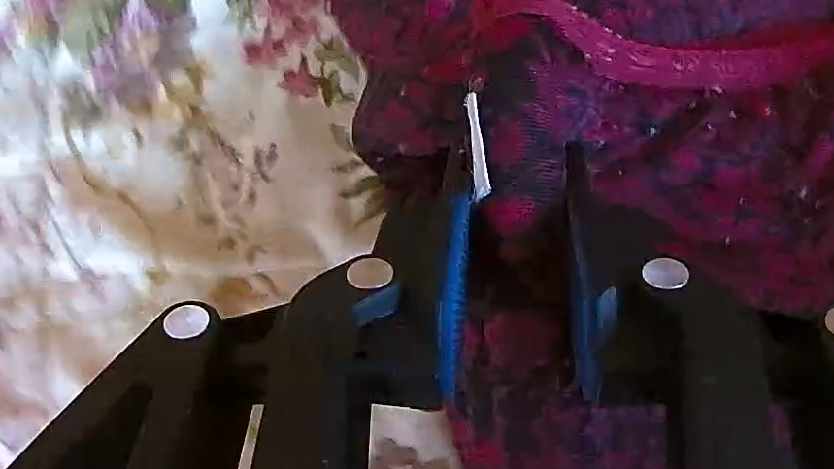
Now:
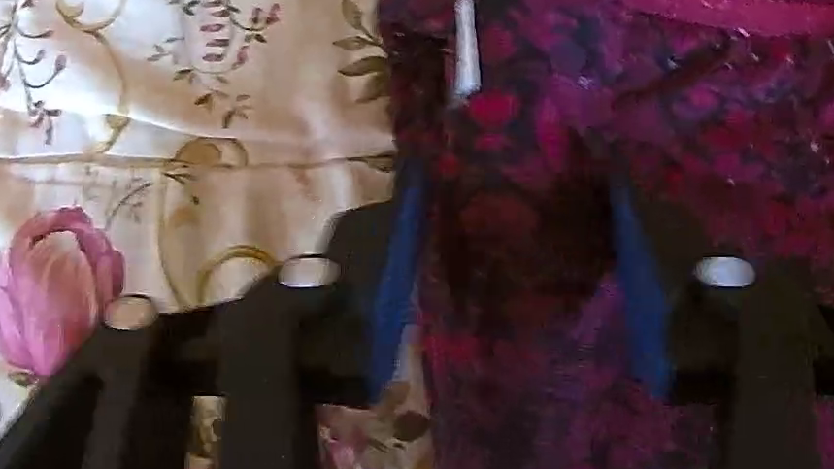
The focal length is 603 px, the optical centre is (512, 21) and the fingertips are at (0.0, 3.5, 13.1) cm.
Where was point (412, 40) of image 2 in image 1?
[392, 161]
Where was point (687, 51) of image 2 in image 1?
[666, 116]
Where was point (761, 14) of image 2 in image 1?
[733, 66]
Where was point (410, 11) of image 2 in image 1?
[377, 140]
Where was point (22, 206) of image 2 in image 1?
[91, 359]
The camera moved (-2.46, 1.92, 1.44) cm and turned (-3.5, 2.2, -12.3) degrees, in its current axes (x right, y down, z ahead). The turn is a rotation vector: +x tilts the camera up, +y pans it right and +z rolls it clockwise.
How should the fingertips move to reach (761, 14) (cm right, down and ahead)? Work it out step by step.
In image 1: (733, 66)
Lens distortion: too large to triangulate
Depth ≈ 17.4 cm
Right of the camera ≈ 7.7 cm
Down from the camera ≈ -0.2 cm
From the fingertips = (right, down, depth) - fingertips = (7.7, -0.2, 17.4) - (0.0, 3.5, 13.1) = (7.7, -3.7, 4.3) cm
Between the fingers? no
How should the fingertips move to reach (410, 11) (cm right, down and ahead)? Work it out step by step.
In image 1: (377, 140)
Lens distortion: small
With the camera's turn undone = (377, 140) rotated by (3.5, -2.2, 12.3) degrees = (335, 70)
Disparity in x = 335 - 410 = -75 px
Pixels from centre = 335 - 512 = -177 px
Depth = (focal length × move right - pixels from centre × move ahead) / disparity = (603 × (-2.46) - (-177) × 1.44) / (-75) = (-1483.38 - (-254.88)) / (-75) = -1228.5 / (-75) = 16.4 cm
Right of the camera = (x - centre x) × depth / focal length = (410 - 512) × 16.4 / 603 = -2.8 cm
Down from the camera = (y - centre y) × depth / focal length = (11 - 21) × 16.4 / 603 = -0.3 cm
From the fingertips = (right, down, depth) - fingertips = (-2.8, -0.3, 16.4) - (0.0, 3.5, 13.1) = (-2.8, -3.8, 3.3) cm
Between the fingers? no
